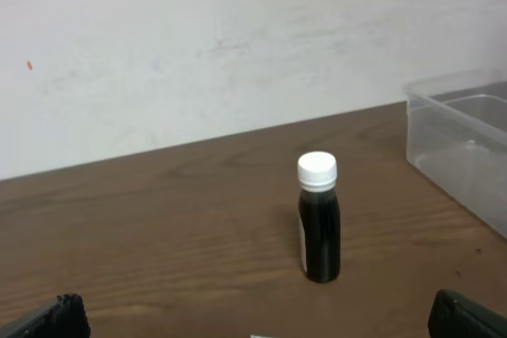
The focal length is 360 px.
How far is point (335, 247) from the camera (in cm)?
30.6
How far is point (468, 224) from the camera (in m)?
0.36
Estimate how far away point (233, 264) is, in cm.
35.7
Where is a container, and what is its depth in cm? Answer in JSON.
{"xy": [500, 147], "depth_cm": 31.0}
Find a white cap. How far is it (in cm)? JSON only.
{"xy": [317, 161], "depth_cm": 28.0}
